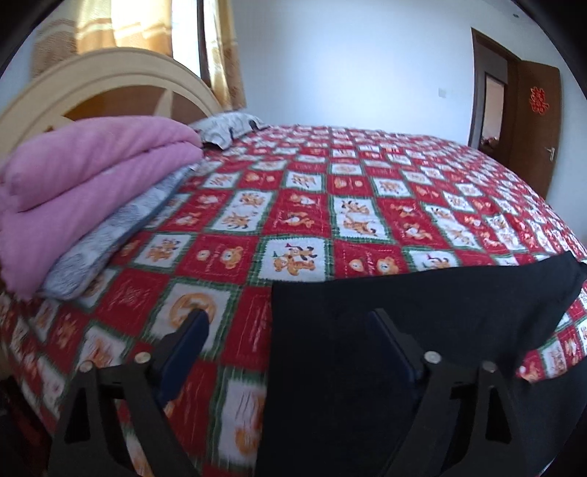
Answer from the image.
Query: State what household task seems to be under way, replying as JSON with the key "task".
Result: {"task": "handling or folding a dark garment on a bed"}
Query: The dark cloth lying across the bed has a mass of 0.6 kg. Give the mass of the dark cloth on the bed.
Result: 0.6 kg
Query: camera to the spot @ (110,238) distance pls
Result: 0.267 m from the camera.
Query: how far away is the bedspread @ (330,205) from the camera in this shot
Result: It's about 0.383 m away.
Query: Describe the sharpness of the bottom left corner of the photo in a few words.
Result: Blurry, with some distortion
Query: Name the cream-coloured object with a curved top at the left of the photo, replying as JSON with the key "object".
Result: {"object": "headboard"}
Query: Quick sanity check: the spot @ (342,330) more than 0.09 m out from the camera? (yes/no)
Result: Yes.
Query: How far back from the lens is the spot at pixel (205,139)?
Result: About 0.723 m from the camera.
